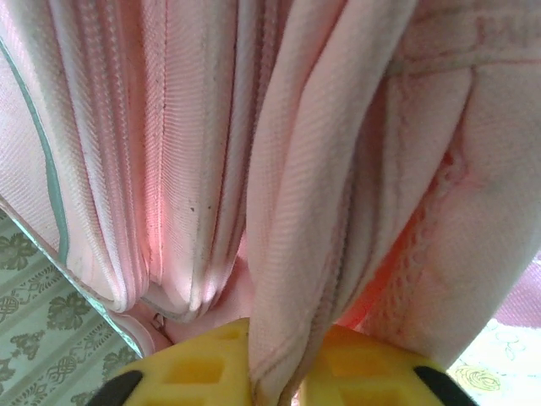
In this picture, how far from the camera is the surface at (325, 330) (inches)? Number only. 2.5
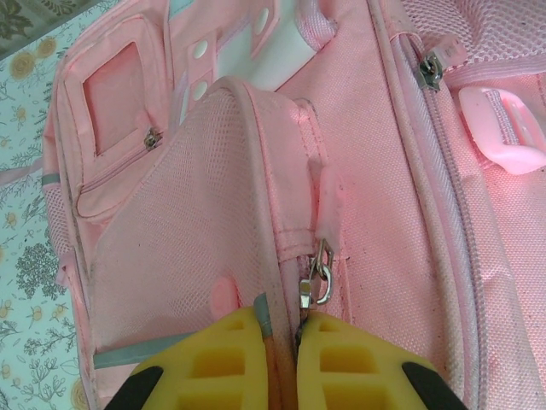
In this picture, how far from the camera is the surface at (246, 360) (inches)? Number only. 2.6
